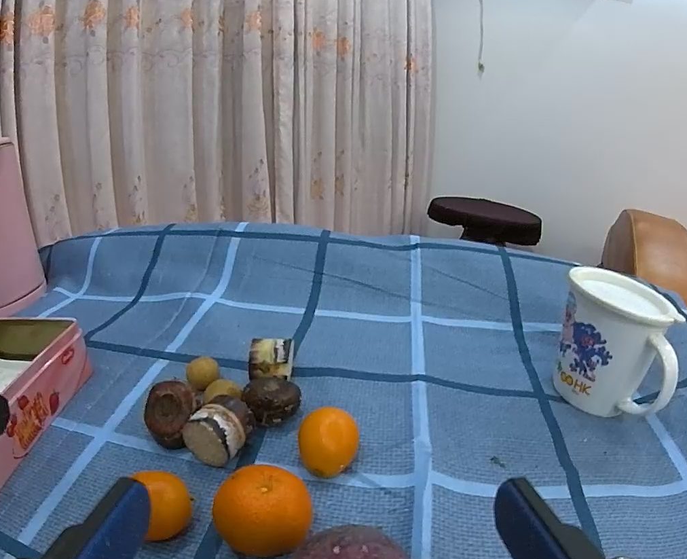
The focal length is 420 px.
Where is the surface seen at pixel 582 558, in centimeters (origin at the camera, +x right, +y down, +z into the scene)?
(5.0, 5.3, 5.9)

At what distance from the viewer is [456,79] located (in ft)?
7.709

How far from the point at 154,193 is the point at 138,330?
3.419ft

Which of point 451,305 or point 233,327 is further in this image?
point 451,305

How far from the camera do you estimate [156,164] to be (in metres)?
1.236

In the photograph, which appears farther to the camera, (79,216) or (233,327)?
(79,216)

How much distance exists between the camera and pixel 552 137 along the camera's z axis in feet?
7.079

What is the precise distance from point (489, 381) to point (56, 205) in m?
1.158

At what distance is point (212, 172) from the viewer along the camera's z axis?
4.584 feet

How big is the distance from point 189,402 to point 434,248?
1.047ft

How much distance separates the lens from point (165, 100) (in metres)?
1.188

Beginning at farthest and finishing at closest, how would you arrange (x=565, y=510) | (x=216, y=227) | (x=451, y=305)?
(x=216, y=227), (x=451, y=305), (x=565, y=510)

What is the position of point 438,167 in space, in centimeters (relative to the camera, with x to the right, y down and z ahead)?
(60.9, -73.8, 257.7)

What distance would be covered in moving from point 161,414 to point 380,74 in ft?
7.166

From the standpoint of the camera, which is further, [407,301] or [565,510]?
[407,301]

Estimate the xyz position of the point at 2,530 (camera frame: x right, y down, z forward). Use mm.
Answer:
(-195, 130, 142)

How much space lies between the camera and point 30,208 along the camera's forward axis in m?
0.906

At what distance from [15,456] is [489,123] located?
2657 mm

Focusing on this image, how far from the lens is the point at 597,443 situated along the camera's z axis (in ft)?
0.798

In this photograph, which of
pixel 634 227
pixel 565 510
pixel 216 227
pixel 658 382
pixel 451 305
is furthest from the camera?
pixel 634 227

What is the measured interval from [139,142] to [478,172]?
1984 millimetres

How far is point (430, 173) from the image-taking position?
258.7 centimetres

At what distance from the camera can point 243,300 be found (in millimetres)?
424
